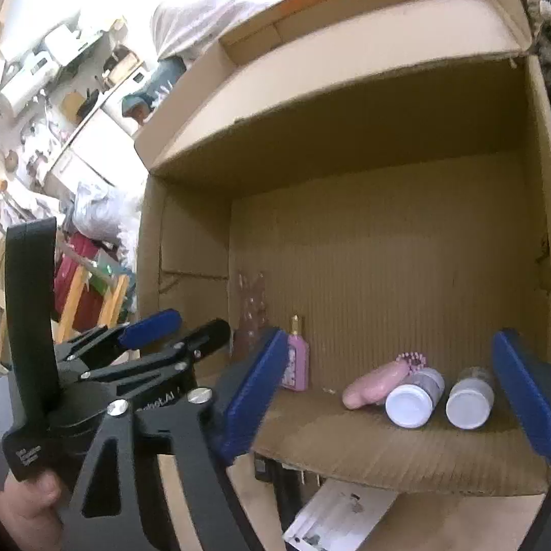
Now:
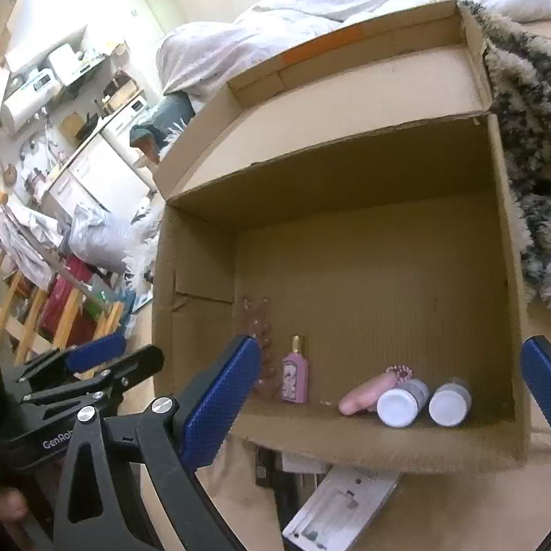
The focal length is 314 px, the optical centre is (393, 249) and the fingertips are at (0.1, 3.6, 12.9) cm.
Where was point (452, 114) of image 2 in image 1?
[482, 53]
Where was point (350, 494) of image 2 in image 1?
[354, 497]
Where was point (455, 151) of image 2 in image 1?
[481, 100]
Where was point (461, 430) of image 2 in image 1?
[482, 435]
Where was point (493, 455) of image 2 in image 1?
[521, 474]
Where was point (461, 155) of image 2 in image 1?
[488, 105]
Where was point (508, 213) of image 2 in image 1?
out of view
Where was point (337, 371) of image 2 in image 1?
[341, 356]
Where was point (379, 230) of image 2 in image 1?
[390, 194]
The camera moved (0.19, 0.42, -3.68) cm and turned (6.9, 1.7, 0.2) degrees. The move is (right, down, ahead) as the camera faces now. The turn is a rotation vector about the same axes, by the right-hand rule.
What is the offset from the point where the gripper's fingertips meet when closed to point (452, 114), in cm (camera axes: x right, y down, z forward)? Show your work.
Same point in image 1: (482, 53)
Lens distortion: too large to triangulate
Depth by eye ≈ 15.8 cm
Right of the camera ≈ 3.2 cm
Down from the camera ≈ -7.4 cm
Offset = (right, down, depth) - fingertips = (3.2, -7.4, 15.8) - (0.1, 3.6, 12.9) = (3.1, -11.0, 2.9) cm
Between the fingers? no
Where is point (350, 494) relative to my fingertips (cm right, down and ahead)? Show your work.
Same point in image 1: (354, 497)
Lens distortion: large, but it has little effect on this depth
With the camera's turn undone = (354, 497) rotated by (-6.9, -1.7, -0.2) degrees = (341, 567)
Parallax in y = 567 - 494 = 73 px
Pixels from centre = 567 - 249 = 318 px
Depth = (focal length * move down - pixels from centre * move ahead) / parallax = (314 * 0.42 - 318 * (-3.68)) / 73 = (131.88 - (-1170.24)) / 73 = 1302.12 / 73 = 17.8 cm
Right of the camera ≈ -3.2 cm
Down from the camera ≈ 18.0 cm
Offset = (right, down, depth) - fingertips = (-3.2, 18.0, 17.8) - (0.1, 3.6, 12.9) = (-3.3, 14.4, 4.9) cm
Between the fingers? no
